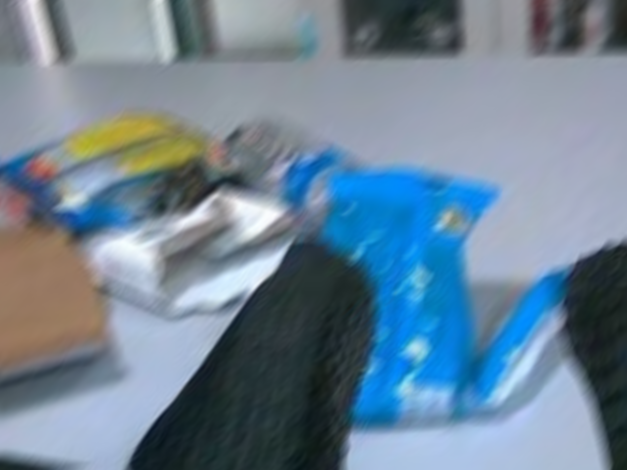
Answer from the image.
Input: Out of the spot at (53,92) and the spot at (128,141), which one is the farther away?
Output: The spot at (53,92) sits farther back.
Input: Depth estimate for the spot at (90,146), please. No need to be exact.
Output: Maybe 57 centimetres.
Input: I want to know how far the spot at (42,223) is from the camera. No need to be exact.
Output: 54 centimetres or so.
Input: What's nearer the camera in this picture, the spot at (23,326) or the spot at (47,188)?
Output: The nearer one is the spot at (23,326).
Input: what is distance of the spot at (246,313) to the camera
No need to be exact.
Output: About 8 centimetres.
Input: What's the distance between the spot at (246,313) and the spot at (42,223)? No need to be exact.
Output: Best guess: 49 centimetres.
